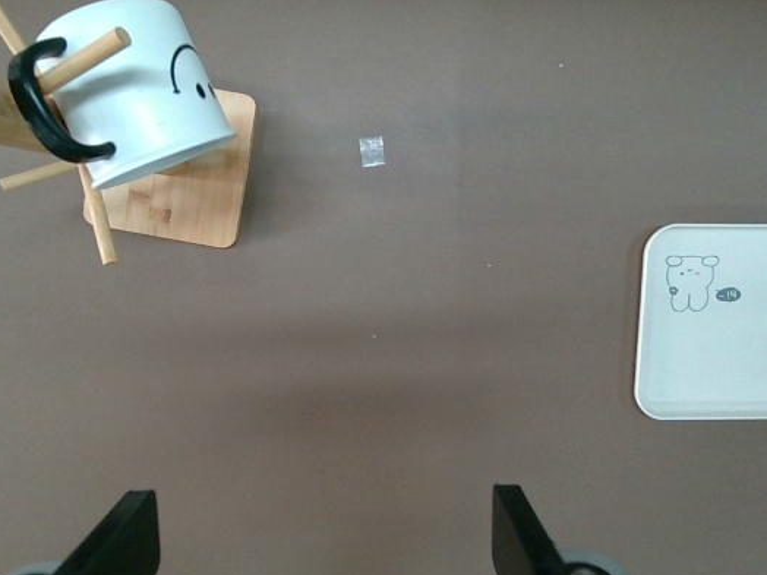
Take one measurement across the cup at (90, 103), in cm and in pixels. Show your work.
Actual size ≈ 10.3 cm
Edges: (32, 130), (199, 54)
Apparent size = √((199 - 32)² + (130 - 54)²) = 183 px
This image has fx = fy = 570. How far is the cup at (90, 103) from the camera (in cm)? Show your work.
Depth = focal length × actual size / apparent size = 570 × 10.3 / 183 = 32.1 cm
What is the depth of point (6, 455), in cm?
63.1
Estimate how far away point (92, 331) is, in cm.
61.5
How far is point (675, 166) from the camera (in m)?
0.60
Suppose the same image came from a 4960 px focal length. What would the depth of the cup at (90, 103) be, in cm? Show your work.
Depth = focal length × actual size / apparent size = 4960 × 10.3 / 183 = 279.2 cm
